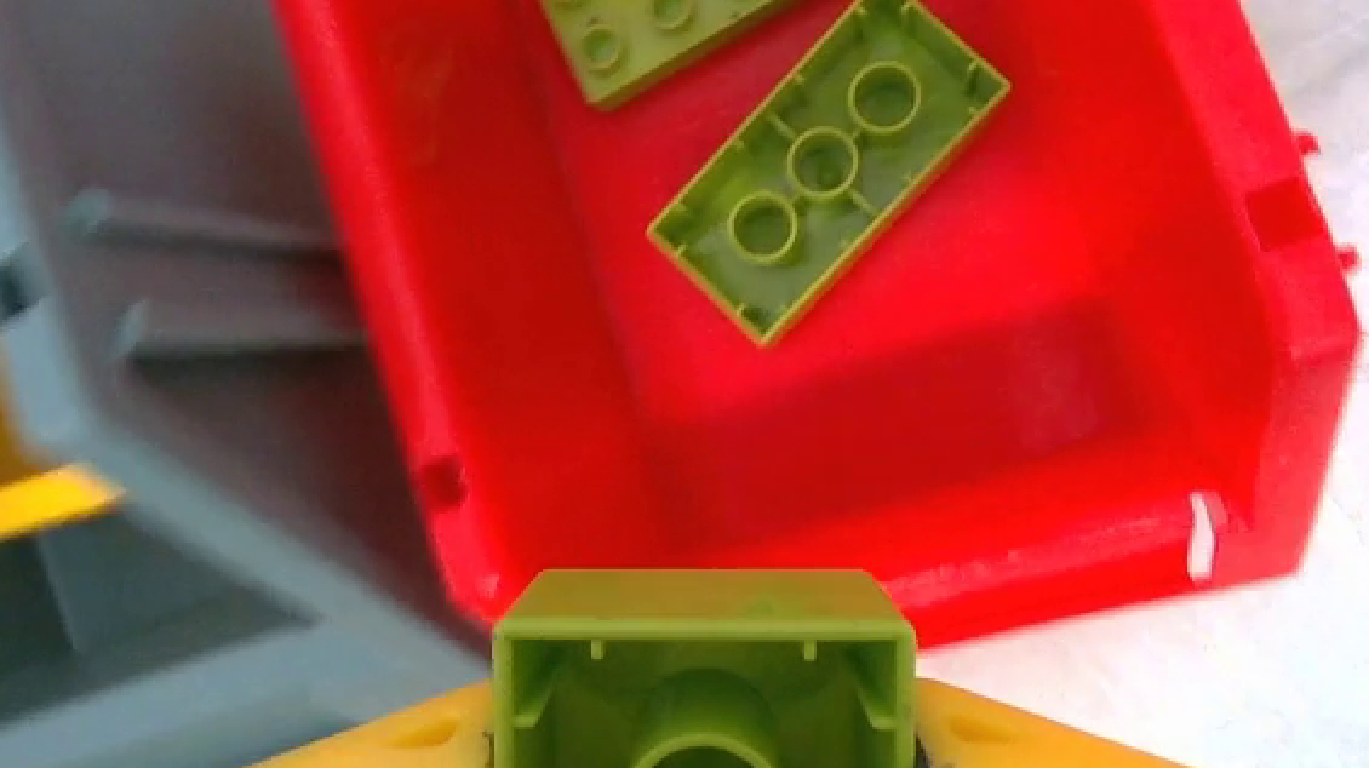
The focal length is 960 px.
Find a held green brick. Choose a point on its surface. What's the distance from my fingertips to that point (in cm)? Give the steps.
Where the fingertips would meet: pixel (701, 730), depth ≈ 9.3 cm
Held green brick: pixel (703, 718), depth ≈ 7.2 cm
Forward = object depth − fingertip depth = 7.2 − 9.3 = -2.1 cm
Right of the fingertips ≈ 0.0 cm
Down from the fingertips ≈ -0.9 cm
Distance = √(forward² + right² + down²) = √((-2.1)² + 0.0² + (-0.9)²) = 2.3 cm
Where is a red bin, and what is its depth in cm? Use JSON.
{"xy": [1280, 272], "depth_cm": 11.0}
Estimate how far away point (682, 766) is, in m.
0.08
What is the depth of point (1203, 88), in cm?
11.1
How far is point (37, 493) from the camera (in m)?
0.20
